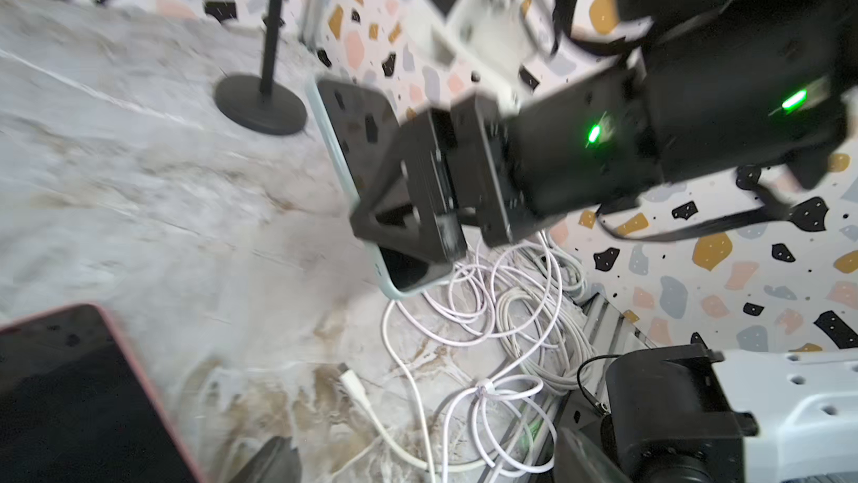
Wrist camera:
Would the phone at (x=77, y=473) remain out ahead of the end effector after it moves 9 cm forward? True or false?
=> False
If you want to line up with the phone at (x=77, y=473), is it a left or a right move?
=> My answer: left.
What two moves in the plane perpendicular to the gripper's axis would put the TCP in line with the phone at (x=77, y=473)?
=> The gripper should go 17.6 cm left and 8.6 cm down.
